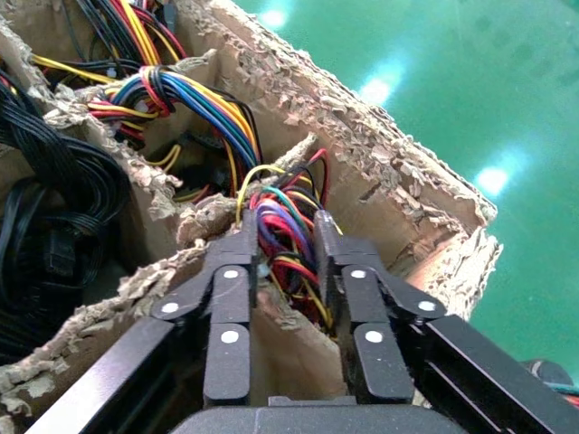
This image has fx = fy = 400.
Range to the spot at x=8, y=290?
Approximately 0.155 metres.
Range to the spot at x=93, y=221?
Approximately 0.172 metres.
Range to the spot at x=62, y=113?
Approximately 0.170 metres.
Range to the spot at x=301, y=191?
Approximately 0.196 metres.
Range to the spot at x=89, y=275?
Approximately 0.187 metres.
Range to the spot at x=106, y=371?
Approximately 0.075 metres.
